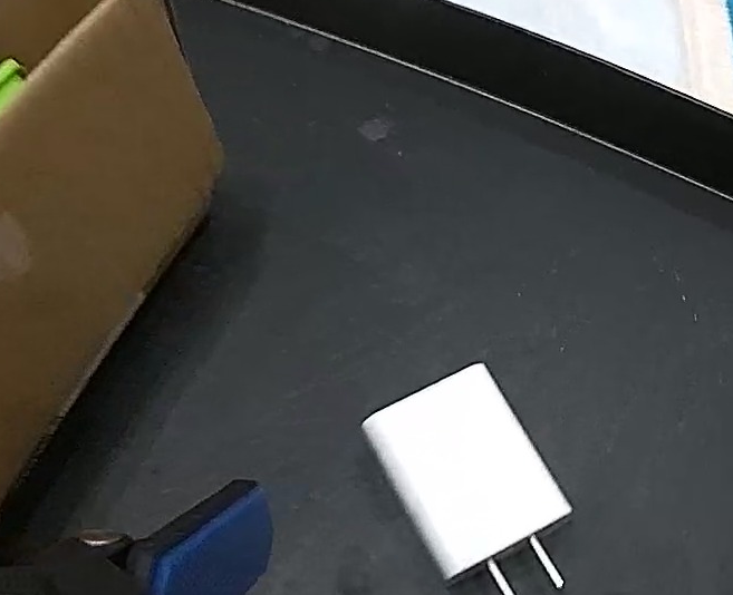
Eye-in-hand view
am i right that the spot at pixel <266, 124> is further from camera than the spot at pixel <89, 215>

Yes

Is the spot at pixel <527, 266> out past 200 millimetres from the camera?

Yes

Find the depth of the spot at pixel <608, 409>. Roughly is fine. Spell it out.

Two hundred thirty-seven millimetres

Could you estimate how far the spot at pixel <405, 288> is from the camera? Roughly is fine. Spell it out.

Two hundred sixty-three millimetres

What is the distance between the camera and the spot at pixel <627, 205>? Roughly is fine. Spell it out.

Two hundred seventy millimetres

